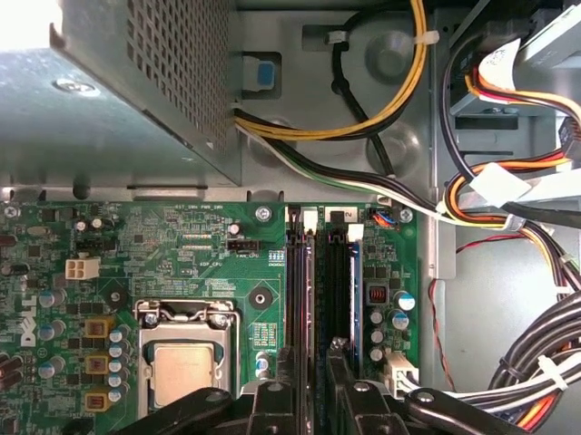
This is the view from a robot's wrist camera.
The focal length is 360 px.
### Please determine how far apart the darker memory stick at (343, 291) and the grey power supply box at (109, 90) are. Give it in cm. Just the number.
13.5

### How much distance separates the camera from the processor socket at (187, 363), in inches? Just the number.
7.0

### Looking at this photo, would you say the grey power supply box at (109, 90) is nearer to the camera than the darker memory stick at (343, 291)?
Yes.

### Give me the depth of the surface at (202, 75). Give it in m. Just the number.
0.116

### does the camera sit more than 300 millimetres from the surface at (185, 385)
No.

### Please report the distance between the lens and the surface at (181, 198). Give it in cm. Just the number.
19.0

